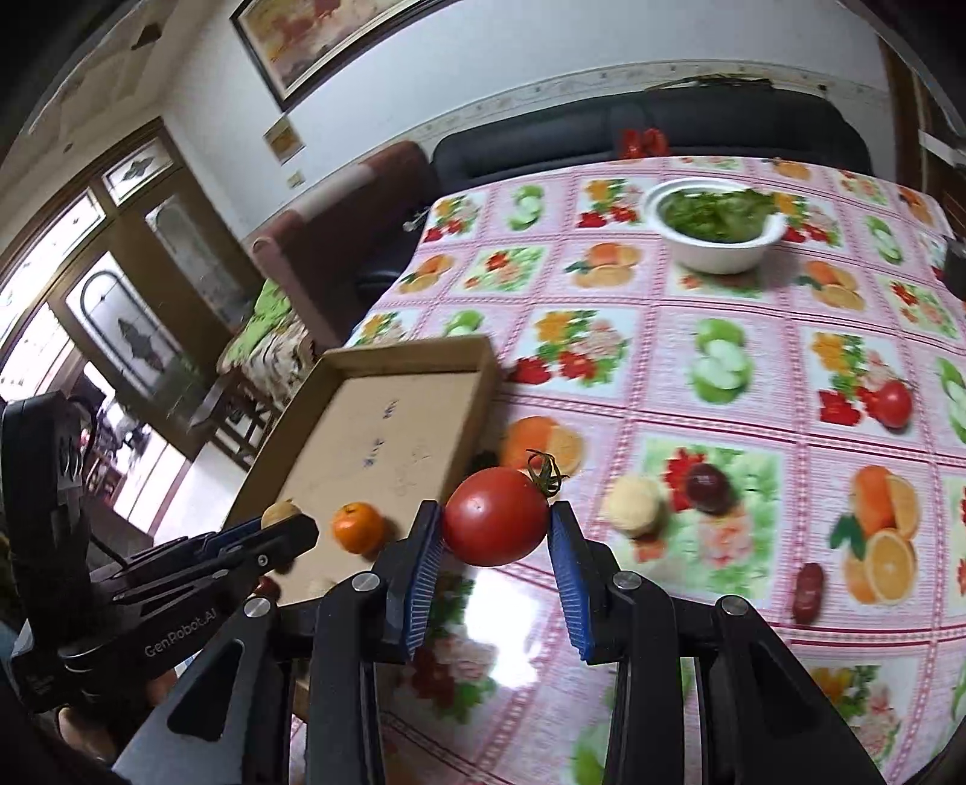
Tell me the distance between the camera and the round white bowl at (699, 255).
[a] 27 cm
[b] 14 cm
a
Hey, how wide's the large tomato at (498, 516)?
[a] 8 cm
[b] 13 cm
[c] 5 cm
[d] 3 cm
d
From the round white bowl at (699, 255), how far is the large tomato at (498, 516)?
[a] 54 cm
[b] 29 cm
b
